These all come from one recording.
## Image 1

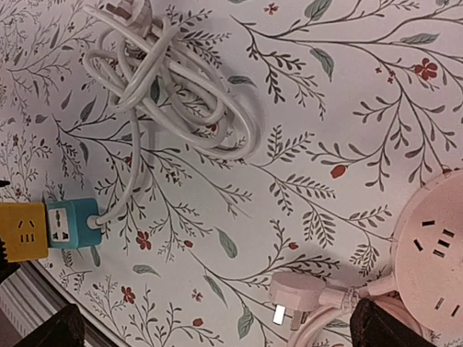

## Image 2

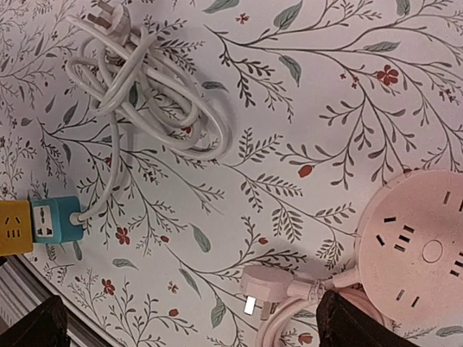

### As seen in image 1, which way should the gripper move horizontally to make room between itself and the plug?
right

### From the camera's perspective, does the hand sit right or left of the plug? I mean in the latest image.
right

